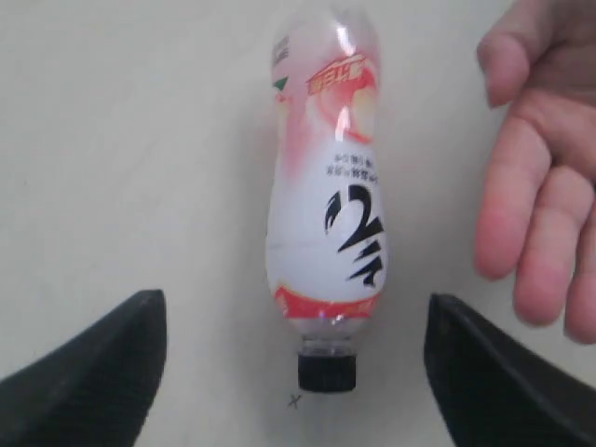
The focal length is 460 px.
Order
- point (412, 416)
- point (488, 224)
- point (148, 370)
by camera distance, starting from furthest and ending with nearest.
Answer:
point (412, 416)
point (488, 224)
point (148, 370)

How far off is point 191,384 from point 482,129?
0.24 meters

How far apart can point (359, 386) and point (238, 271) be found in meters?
0.10

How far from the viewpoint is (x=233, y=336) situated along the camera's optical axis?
0.929 feet

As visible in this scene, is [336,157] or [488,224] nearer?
[488,224]

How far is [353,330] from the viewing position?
230mm

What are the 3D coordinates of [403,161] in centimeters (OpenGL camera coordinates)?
(7.0, 2.7, -29.7)

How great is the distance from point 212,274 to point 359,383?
0.11 metres

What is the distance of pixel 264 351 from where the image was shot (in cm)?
27.9

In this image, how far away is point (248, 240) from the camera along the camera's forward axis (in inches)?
11.66

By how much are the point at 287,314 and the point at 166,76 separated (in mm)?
198

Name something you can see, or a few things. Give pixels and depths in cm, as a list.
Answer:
- bottle [326, 214]: 22.4 cm

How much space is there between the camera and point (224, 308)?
28.8 cm

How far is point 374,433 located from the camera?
0.859 ft

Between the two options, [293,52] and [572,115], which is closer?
[572,115]

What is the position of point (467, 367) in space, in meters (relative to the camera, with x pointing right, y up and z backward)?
(0.036, -0.034, -0.096)

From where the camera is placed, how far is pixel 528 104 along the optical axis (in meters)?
0.19

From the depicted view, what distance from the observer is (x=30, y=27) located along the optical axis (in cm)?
35.5
